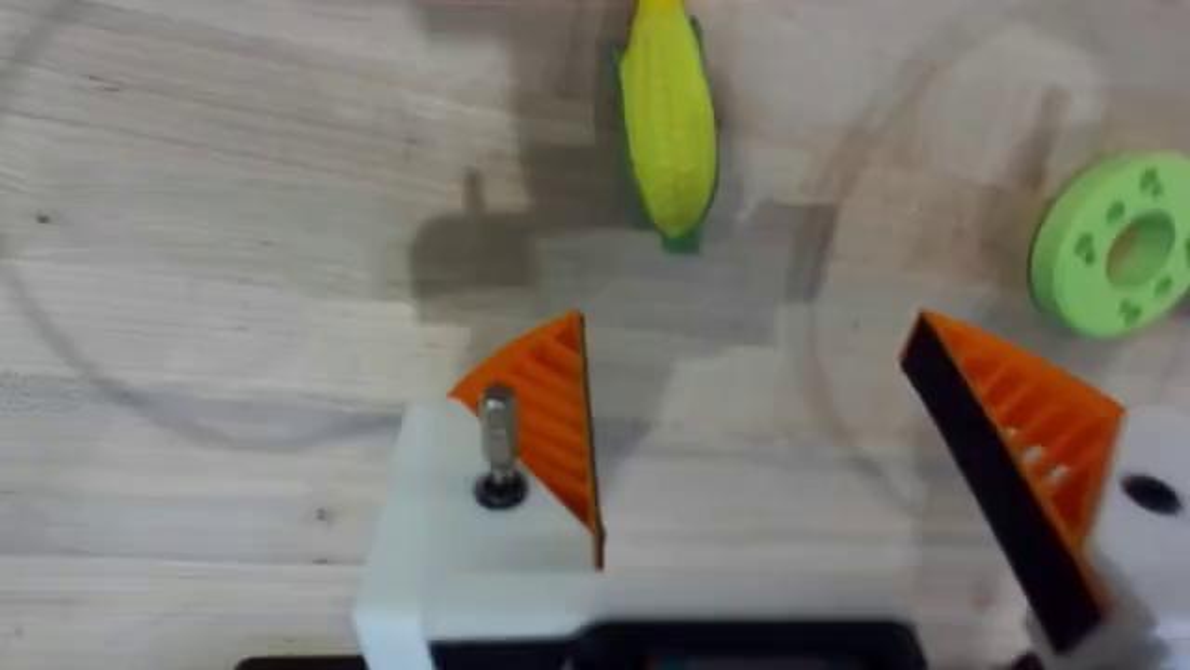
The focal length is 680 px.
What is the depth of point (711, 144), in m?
0.268
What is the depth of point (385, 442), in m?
0.303
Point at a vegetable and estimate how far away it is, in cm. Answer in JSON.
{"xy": [668, 120], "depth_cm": 26.2}
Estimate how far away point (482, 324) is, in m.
0.297
